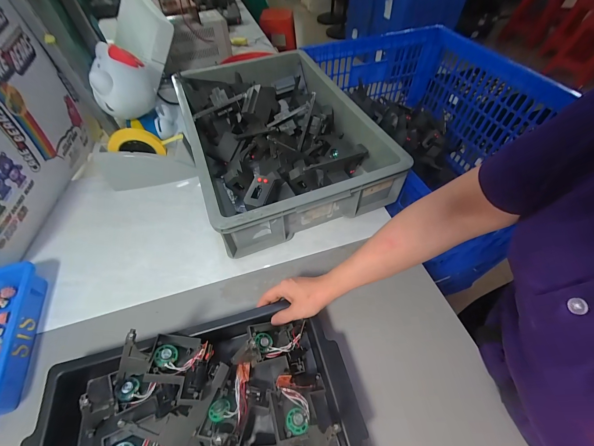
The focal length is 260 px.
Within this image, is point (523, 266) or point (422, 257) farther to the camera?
point (422, 257)

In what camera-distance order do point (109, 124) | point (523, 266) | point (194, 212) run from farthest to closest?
point (109, 124) → point (194, 212) → point (523, 266)

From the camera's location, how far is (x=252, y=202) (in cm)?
48.2

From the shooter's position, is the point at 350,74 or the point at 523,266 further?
the point at 350,74

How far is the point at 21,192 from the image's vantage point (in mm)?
506

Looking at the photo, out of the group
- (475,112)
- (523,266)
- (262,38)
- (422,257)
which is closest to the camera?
(523,266)

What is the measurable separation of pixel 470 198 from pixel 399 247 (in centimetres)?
9.8

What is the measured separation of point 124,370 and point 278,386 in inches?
8.13

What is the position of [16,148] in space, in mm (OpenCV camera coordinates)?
(-526, -140, 491)

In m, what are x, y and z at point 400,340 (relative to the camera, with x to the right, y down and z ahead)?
(0.174, 0.198, 0.440)

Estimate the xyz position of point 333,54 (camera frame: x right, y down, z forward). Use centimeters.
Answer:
(13.8, -64.0, 99.8)

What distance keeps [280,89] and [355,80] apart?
0.445 metres

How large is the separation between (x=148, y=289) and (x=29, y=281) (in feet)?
0.657

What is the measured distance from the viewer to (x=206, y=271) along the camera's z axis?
0.529 meters

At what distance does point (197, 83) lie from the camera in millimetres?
796

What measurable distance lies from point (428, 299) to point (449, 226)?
0.587ft

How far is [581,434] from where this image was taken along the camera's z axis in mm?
172

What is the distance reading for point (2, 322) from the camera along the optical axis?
1.535 feet

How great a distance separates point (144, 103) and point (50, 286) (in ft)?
1.678

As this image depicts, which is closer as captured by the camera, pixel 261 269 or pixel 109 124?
pixel 261 269

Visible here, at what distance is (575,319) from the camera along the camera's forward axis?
0.188 meters

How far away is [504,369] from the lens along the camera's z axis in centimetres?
35.2

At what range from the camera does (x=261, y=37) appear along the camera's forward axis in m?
1.248
